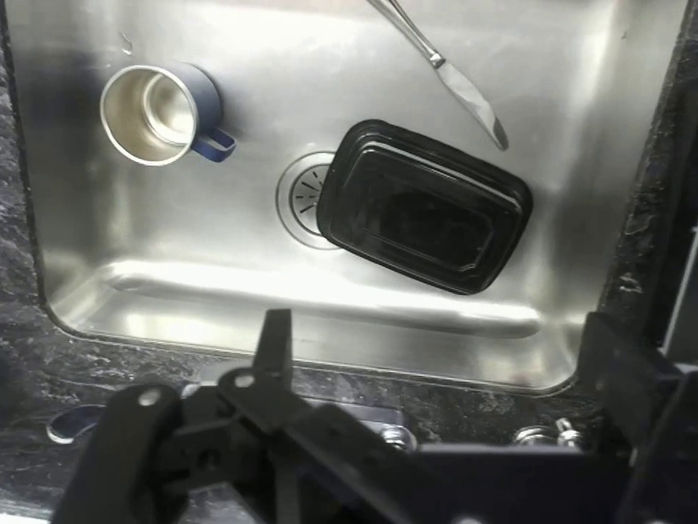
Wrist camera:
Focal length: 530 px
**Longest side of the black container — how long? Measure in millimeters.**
Roughly 215 mm.

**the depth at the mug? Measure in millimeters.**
Roughly 561 mm.

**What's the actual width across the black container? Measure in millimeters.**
Roughly 143 mm.

